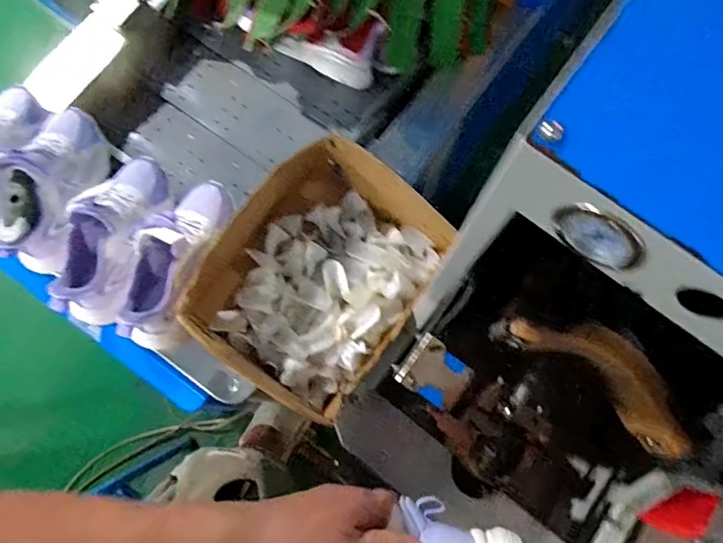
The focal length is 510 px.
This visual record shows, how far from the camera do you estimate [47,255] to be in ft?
2.255

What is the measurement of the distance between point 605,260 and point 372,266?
41.2 cm

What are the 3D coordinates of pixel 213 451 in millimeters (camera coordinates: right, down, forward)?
(-208, 253, 707)

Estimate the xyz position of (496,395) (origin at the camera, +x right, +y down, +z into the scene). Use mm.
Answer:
(183, 168, 688)

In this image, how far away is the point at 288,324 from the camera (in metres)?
0.692

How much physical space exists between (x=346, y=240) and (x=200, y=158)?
32.3 centimetres

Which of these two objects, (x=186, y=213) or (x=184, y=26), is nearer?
(x=186, y=213)

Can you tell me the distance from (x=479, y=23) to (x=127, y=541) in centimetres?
78.6

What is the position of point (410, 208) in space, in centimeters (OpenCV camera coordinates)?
(6.5, -8.4, 68.5)

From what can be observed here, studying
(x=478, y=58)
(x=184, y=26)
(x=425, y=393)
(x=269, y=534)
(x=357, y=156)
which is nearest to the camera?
(x=269, y=534)

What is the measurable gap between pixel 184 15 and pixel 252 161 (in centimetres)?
27.9

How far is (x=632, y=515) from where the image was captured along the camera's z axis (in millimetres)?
626

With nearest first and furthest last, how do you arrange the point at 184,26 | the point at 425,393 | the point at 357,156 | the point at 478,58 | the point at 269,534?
the point at 269,534 < the point at 425,393 < the point at 357,156 < the point at 478,58 < the point at 184,26

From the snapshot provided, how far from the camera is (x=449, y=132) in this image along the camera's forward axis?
2.644 ft

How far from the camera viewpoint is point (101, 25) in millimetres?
945

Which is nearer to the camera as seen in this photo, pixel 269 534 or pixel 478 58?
pixel 269 534

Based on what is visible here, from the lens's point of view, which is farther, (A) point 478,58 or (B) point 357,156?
(A) point 478,58

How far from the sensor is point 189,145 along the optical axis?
0.869 metres

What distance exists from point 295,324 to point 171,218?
0.705 ft

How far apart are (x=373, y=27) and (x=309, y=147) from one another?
0.844 feet

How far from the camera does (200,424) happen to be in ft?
4.525

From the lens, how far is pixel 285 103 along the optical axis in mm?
852

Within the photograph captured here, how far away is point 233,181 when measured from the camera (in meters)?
0.838
